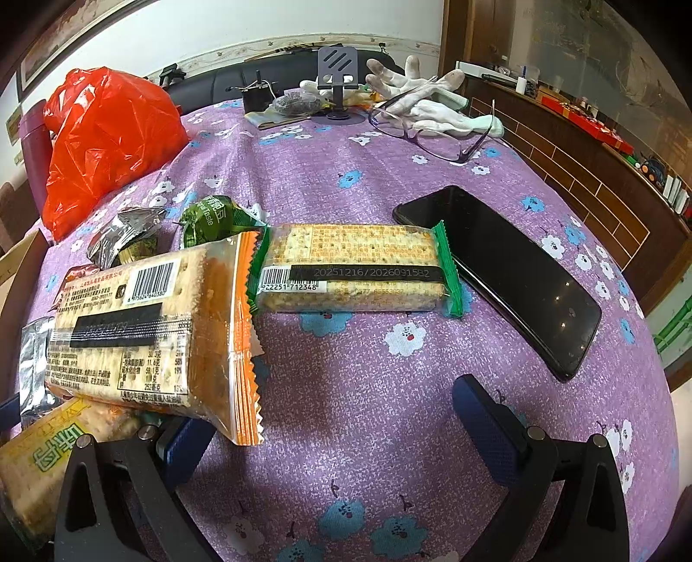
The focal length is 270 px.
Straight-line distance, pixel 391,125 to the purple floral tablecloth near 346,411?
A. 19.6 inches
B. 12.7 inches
B

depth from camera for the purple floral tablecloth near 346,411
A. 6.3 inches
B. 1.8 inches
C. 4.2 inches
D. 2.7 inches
C

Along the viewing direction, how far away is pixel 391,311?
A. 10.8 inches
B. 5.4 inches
B

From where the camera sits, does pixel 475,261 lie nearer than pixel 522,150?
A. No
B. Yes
B

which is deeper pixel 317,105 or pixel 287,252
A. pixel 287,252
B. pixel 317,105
B

